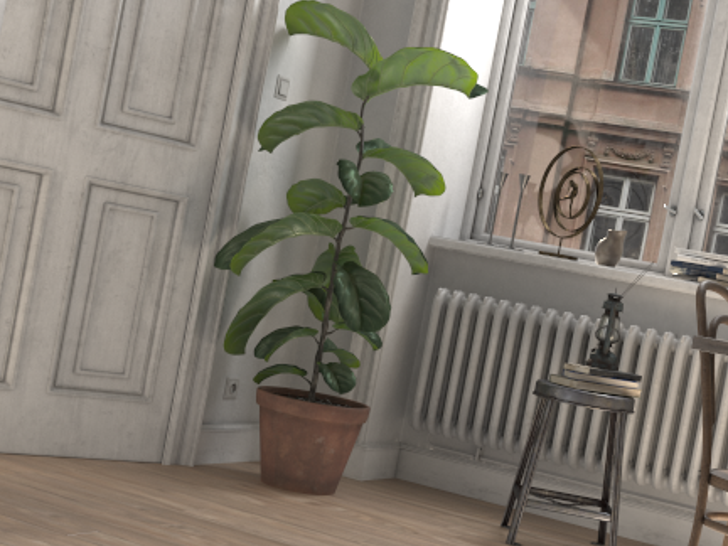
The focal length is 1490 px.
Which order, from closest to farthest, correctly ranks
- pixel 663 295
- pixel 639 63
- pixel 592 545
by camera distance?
pixel 592 545, pixel 663 295, pixel 639 63

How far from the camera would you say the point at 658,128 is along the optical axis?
561 cm

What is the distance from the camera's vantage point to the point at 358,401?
17.1 feet

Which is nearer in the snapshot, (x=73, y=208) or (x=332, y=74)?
(x=73, y=208)

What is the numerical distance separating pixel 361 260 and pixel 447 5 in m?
0.99

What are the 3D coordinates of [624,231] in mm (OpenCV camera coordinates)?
(952, -151, 5419)

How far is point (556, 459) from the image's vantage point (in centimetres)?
527

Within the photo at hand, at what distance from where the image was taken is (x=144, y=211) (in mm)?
4941

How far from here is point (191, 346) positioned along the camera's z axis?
16.7 ft

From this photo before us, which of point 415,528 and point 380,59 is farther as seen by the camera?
point 380,59

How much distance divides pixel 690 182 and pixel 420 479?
4.96 feet

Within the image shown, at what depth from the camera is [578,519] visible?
537 centimetres

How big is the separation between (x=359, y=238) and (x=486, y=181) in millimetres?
633

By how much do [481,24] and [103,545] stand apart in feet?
9.35

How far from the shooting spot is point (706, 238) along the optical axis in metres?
5.49

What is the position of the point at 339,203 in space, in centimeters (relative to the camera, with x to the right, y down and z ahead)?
(-8, -25, 531)

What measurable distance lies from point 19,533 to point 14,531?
0.06ft

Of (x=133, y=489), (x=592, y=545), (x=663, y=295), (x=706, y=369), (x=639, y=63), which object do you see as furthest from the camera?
(x=639, y=63)

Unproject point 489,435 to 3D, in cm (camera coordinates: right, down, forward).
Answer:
(46, 59, 539)

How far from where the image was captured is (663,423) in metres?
5.09

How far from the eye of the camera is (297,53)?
5.36 meters

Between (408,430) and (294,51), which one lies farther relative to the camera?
(408,430)

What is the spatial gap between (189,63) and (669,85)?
184 centimetres
